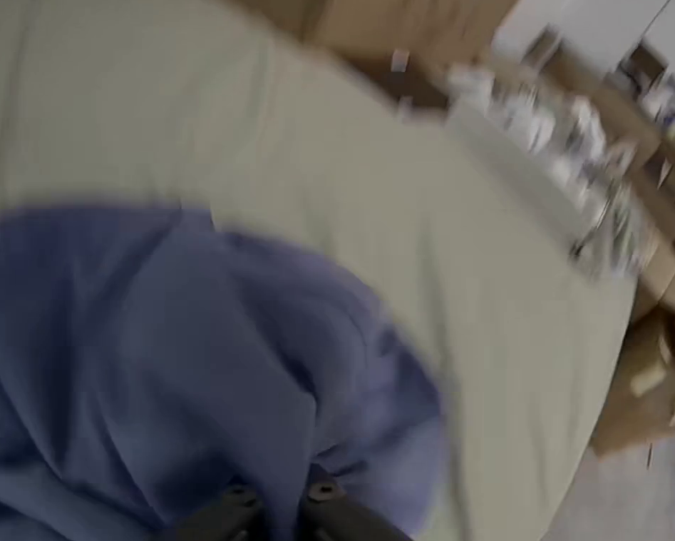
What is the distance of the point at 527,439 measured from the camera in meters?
0.280

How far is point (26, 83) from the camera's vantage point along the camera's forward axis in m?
0.287

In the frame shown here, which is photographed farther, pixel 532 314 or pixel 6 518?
pixel 532 314

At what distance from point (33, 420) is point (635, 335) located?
1.403 metres

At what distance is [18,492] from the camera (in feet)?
0.374

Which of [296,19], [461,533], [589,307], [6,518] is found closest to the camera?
[6,518]

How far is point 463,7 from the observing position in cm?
66.3

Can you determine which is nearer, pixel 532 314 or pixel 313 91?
pixel 532 314

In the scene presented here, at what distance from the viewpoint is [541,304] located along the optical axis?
1.323 ft

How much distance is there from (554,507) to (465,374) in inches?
5.25

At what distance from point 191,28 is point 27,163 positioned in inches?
14.37

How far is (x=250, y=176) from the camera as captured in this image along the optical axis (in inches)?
12.72

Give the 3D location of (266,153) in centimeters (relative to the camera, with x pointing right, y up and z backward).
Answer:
(-6.2, 10.7, -35.3)

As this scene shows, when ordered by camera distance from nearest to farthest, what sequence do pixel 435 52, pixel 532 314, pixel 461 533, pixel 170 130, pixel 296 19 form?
1. pixel 461 533
2. pixel 170 130
3. pixel 532 314
4. pixel 296 19
5. pixel 435 52

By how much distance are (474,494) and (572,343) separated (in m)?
0.239

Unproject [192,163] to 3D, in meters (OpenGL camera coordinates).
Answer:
(-0.114, 0.087, -0.304)

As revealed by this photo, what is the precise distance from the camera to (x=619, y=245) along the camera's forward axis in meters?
0.563

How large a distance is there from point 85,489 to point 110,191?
0.202 metres

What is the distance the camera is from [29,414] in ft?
0.422

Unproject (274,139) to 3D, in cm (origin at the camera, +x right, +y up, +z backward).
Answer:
(-5.8, 12.6, -37.2)

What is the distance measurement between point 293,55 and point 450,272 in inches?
15.71

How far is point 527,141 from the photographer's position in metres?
0.550

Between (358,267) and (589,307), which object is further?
(589,307)
